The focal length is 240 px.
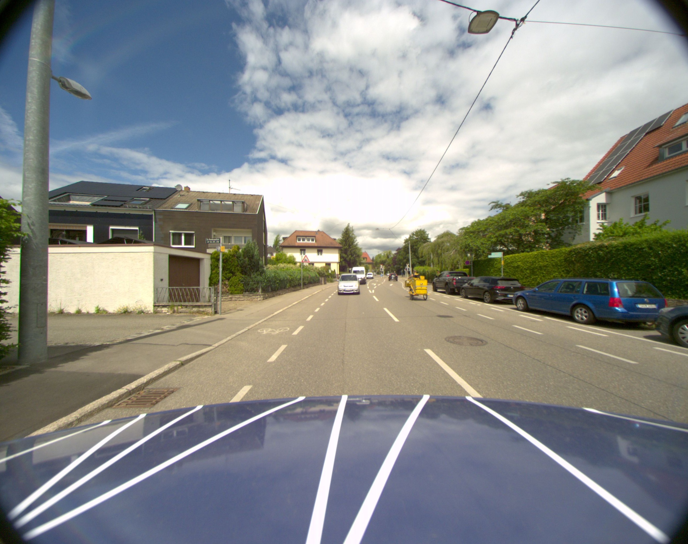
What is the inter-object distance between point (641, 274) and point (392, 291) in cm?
1438

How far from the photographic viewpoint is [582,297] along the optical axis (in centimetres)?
757

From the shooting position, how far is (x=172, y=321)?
333 inches

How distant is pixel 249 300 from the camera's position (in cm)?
1369

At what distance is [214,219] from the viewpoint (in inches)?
826

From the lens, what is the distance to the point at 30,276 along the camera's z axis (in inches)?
153

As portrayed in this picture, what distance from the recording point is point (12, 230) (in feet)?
12.4

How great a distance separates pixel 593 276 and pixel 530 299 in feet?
14.5

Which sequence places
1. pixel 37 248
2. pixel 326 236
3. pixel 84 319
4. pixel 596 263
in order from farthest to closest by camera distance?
pixel 326 236 → pixel 596 263 → pixel 84 319 → pixel 37 248

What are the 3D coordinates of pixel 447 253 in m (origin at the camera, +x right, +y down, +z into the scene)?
(12.34, -2.57, 29.32)

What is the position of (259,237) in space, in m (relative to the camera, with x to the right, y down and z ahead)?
(-8.18, -3.56, 23.04)

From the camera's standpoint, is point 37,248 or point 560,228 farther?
point 560,228

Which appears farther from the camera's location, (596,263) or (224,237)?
(224,237)

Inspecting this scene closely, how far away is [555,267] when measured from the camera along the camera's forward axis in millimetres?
13121

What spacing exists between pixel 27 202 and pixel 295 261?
40.9 meters

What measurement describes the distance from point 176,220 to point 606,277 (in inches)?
1094

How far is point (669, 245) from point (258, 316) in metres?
15.2

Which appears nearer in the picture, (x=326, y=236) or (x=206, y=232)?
(x=206, y=232)

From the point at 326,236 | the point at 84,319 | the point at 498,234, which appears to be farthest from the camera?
the point at 326,236

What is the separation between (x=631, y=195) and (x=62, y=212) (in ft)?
137

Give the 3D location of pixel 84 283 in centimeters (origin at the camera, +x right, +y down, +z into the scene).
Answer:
(-1003, 32, 928)

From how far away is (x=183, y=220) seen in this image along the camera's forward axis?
67.3ft

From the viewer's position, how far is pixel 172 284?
10638mm
